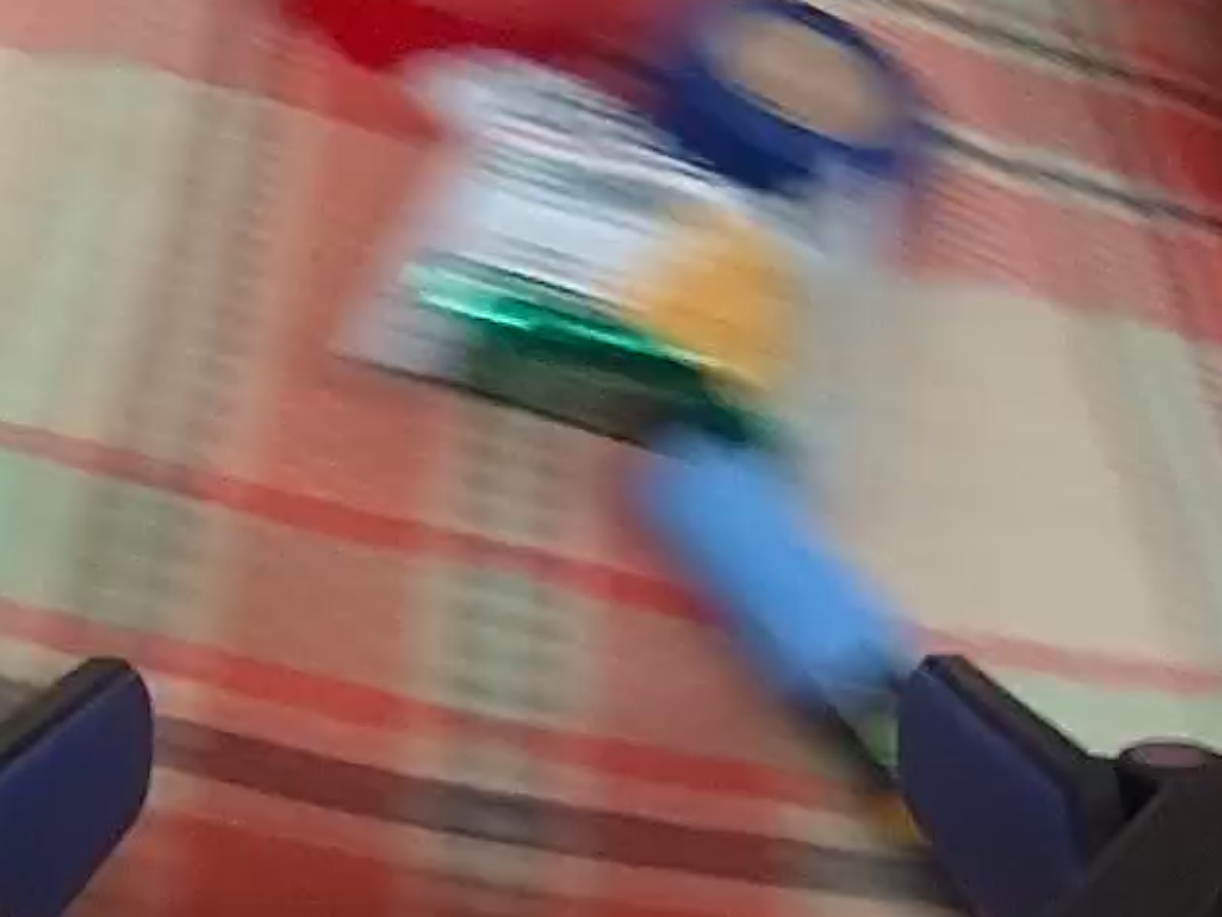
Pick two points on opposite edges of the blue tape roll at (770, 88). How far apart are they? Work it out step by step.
Real span ~ 5.1 cm
Edges: (664, 45), (916, 153)
Apparent span = sqrt((916 - 664)**2 + (153 - 45)**2) = 274 px
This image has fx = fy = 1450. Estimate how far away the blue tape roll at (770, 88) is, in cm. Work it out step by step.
Depth = focal length * real span / apparent span = 1450 * 5.1 / 274 = 27.0 cm
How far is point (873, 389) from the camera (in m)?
0.240
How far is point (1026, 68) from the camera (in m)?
0.325
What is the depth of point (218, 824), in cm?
16.1
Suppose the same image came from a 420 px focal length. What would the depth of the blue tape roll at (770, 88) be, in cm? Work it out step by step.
Depth = focal length * real span / apparent span = 420 * 5.1 / 274 = 7.8 cm
